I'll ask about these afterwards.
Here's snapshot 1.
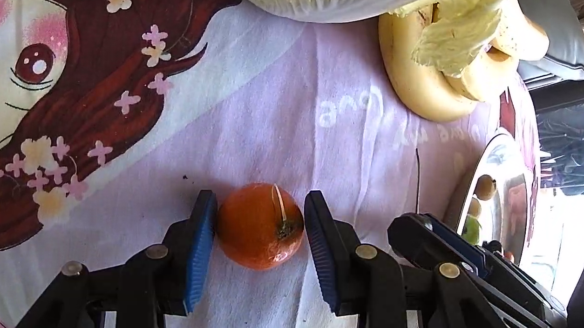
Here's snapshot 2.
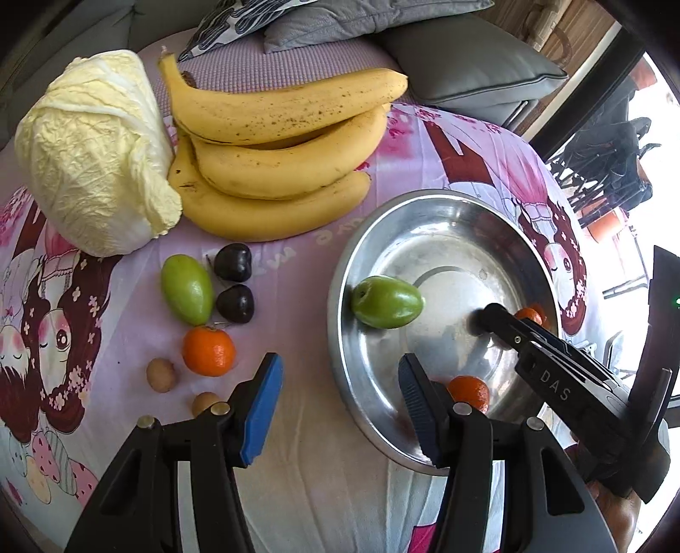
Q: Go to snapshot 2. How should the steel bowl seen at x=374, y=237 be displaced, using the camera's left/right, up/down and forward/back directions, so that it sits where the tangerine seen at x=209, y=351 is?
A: left: 10.8 cm, down: 7.8 cm and back: 4.4 cm
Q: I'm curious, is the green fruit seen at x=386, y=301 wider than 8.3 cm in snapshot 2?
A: no
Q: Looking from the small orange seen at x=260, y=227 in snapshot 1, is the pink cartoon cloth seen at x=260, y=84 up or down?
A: up
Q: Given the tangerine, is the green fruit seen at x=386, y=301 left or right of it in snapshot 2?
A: right
